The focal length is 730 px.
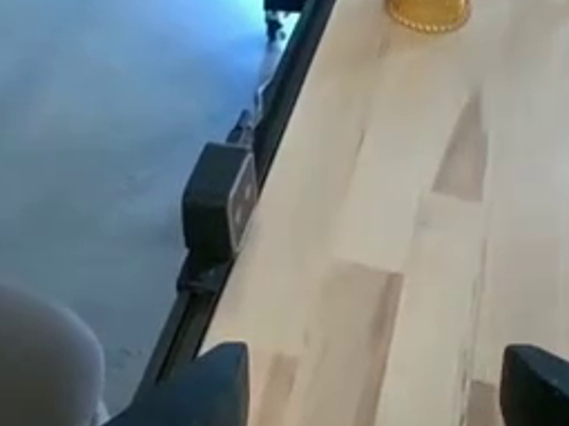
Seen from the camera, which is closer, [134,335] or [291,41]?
[291,41]

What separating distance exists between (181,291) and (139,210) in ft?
3.776

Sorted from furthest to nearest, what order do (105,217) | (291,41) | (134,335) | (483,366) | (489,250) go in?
(105,217)
(134,335)
(291,41)
(489,250)
(483,366)

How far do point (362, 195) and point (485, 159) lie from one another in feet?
0.301

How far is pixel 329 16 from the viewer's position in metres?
0.574

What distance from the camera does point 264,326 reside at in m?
0.385

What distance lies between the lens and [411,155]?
0.476m

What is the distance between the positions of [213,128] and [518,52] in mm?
1193

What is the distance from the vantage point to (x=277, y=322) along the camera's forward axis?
38.7cm

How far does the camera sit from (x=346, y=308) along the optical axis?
39.4 centimetres

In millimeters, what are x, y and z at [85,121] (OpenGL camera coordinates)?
(-449, 207, -1691)

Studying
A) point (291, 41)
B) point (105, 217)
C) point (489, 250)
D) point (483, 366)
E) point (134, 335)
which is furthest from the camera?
point (105, 217)

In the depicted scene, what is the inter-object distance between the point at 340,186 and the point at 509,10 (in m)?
0.255

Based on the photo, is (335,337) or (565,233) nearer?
(335,337)

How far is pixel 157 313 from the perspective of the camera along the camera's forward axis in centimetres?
135.9

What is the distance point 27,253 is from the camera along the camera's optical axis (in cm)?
143.7

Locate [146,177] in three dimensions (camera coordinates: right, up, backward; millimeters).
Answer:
(-295, 75, -1586)

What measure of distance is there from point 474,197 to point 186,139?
49.89 inches

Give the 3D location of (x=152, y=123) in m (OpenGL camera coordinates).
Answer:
(-0.299, 0.203, -1.694)

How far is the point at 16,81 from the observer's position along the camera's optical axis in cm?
177.5

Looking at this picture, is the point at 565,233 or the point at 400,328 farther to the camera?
the point at 565,233

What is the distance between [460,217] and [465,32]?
0.196 metres

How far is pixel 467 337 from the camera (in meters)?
0.385
